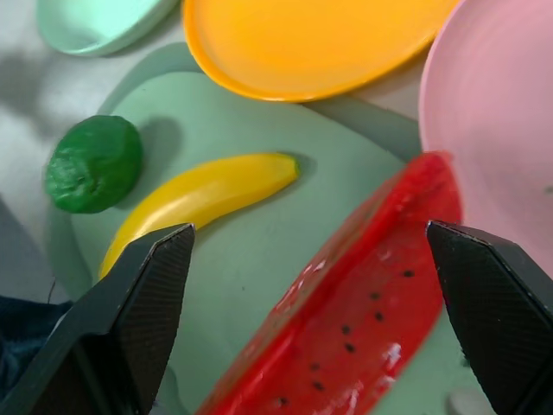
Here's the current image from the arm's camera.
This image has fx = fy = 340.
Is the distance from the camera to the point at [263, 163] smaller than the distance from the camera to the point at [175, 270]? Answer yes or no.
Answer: No
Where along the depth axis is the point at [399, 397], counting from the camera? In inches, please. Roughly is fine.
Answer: Around 6 in
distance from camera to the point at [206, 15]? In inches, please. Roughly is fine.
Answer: Around 10 in
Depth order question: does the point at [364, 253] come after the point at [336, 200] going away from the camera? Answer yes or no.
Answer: No
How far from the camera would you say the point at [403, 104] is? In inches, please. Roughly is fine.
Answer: Around 7 in
